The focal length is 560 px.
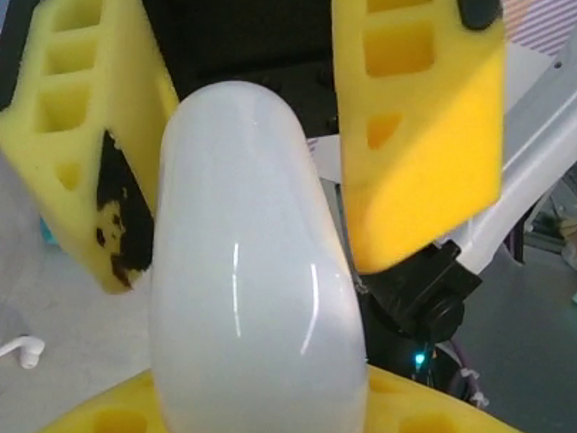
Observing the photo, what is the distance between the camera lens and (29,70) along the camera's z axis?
97mm

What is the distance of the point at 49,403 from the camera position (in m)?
0.378

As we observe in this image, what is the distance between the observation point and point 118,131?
0.302ft

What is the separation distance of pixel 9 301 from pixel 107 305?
0.247 ft

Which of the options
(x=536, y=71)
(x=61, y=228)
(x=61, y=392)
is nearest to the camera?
(x=61, y=228)

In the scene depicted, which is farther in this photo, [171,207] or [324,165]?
[324,165]

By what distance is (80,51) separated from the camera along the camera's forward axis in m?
0.099

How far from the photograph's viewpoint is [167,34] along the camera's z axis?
122mm

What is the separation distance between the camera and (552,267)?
2.569 feet

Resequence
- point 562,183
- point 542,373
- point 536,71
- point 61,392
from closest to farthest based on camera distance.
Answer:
point 61,392, point 542,373, point 536,71, point 562,183

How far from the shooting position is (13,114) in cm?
9.4

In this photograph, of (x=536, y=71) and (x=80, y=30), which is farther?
(x=536, y=71)

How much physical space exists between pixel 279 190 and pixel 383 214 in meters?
0.018

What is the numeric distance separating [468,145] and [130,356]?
1.299 ft

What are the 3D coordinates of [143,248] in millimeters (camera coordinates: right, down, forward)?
(-25, 5, 95)

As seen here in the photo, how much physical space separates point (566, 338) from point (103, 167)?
0.681 m

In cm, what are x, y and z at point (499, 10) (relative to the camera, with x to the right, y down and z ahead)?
(3.2, -3.1, 8.3)

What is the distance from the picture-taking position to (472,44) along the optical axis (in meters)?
0.080

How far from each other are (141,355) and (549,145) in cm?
33.6

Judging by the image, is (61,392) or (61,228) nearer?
(61,228)

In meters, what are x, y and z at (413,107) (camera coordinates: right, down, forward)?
(0.017, -0.015, 0.077)

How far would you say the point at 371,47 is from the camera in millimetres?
86

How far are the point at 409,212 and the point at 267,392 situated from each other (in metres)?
0.037
